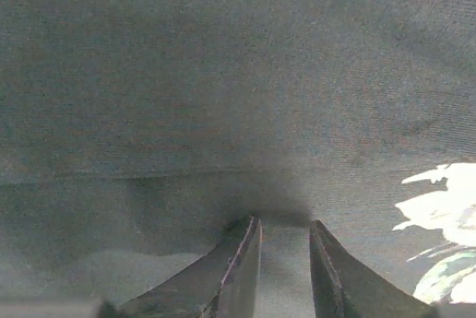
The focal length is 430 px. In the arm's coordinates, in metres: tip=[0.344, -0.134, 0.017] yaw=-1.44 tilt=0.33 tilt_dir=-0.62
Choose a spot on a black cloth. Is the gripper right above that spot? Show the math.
Black cloth: pixel (166, 74)
Spot straight below the gripper: (280, 225)
Gap right in the picture ≈ -0.030 m
Gap up in the picture ≈ 0.059 m
Picture right, in the arm's axes = (cos(yaw), sin(yaw)) = (cos(-1.44), sin(-1.44)) = (0.130, -0.991)
Picture up, in the arm's axes = (-sin(yaw), cos(yaw)) = (0.991, 0.130)
Move = gap right · picture right + gap up · picture up = -0.030 · (0.130, -0.991) + 0.059 · (0.991, 0.130) = (0.055, 0.037) m
Target = tip + move = (0.344, -0.134) + (0.055, 0.037) = (0.399, -0.097) m
Length of the move = √(0.055² + 0.037²) = 0.066 m
Lined up (within 0.02 m)? 0.066 ≥ 0.02, so no
